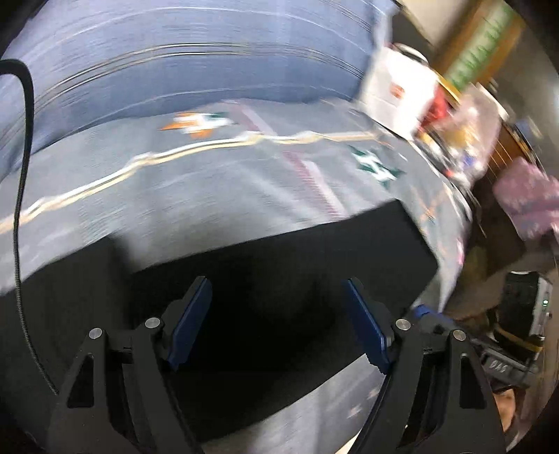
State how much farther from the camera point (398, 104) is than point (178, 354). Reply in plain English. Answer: That's about 14.3 inches.
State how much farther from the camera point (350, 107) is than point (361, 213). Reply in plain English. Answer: That's about 10.0 inches.
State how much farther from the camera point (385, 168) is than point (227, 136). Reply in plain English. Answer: That's about 3.2 inches.
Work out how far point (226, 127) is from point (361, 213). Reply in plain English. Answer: Roughly 8.2 inches.
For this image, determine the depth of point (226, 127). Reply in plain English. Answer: It's roughly 10.5 inches from the lens.
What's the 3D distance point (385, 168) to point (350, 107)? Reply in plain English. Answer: Straight line: 10.9 inches.
